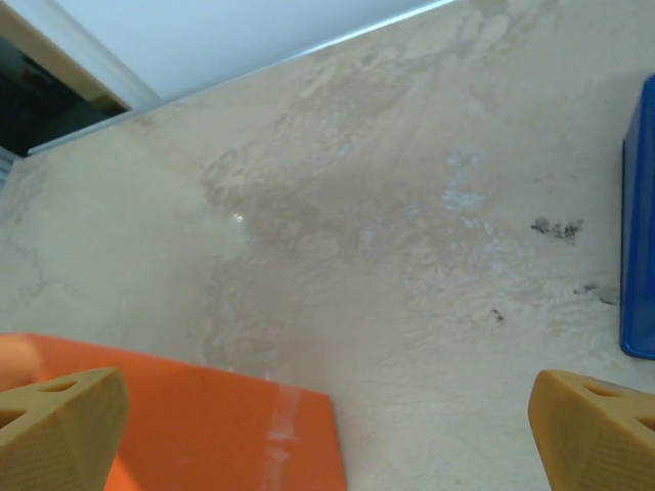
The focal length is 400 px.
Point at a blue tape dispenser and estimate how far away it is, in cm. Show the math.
Location: (640, 247)
Edge pixels: (637, 107), (637, 357)
Apparent span = 357 − 107 = 250 px
True span ≈ 14.7 cm
Depth = focal length × true span ÷ apparent span = 400 × 14.7 ÷ 250 = 23.5 cm
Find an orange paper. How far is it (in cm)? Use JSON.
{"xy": [185, 431], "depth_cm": 16.2}
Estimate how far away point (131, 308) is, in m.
0.427
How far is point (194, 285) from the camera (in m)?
0.401
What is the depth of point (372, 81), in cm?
41.1
